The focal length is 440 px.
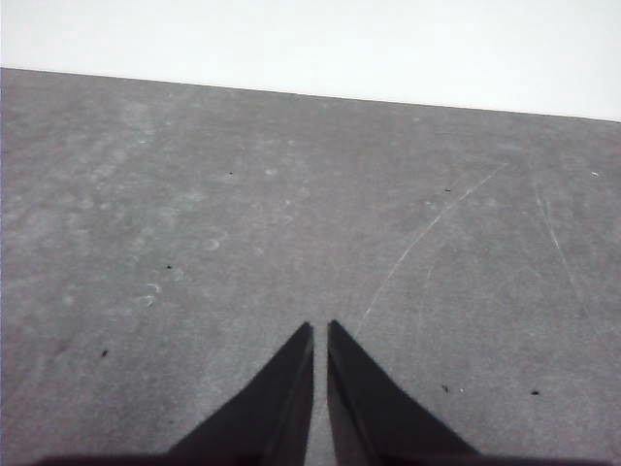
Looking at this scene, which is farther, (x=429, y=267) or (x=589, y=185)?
(x=589, y=185)

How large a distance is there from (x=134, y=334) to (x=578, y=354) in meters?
0.28

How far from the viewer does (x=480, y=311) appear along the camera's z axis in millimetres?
309

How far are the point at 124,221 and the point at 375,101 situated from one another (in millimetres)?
459

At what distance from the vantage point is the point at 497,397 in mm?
250

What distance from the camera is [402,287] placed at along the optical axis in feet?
1.06

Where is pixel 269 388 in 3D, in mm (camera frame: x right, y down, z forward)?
(-10, 31, 85)

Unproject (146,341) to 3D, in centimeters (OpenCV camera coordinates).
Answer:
(-10.3, 6.5, 26.2)

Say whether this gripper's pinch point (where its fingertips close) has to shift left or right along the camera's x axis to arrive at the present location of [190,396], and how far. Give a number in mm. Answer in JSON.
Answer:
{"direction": "left", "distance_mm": 69}

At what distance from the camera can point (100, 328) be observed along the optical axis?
0.875 ft

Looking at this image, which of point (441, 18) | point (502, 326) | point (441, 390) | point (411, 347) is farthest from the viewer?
point (441, 18)

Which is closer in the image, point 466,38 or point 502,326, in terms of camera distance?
point 502,326

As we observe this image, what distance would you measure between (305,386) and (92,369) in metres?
0.19

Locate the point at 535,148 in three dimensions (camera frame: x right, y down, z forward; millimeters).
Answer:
(285, -110, 579)

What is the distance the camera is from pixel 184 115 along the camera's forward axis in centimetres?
57.1

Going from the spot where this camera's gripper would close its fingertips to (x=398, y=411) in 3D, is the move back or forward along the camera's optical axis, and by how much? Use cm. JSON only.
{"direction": "back", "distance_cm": 4.6}

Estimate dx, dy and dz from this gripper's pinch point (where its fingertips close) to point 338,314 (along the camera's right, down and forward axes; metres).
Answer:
(0.012, 0.026, 0.172)

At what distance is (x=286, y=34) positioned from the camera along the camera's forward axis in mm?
639

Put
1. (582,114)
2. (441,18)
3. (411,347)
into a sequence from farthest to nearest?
1. (582,114)
2. (441,18)
3. (411,347)

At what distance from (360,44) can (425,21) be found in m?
0.10

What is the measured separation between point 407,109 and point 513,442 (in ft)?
1.76

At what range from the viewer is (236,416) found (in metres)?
0.08

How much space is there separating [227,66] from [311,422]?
578 millimetres

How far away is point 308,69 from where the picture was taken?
66.6 centimetres

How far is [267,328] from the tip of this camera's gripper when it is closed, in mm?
162

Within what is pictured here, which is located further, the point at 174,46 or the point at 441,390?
the point at 174,46

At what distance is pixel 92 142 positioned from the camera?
0.48 m
